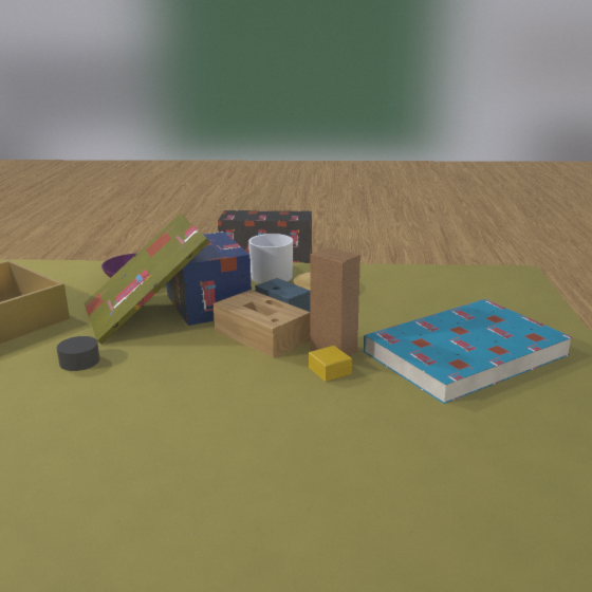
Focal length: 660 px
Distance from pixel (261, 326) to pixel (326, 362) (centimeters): 10.7 centimeters
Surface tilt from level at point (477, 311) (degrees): 0°
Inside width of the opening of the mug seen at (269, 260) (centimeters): 6.7 centimeters
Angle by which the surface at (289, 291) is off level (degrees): 0°
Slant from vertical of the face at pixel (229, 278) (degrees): 0°
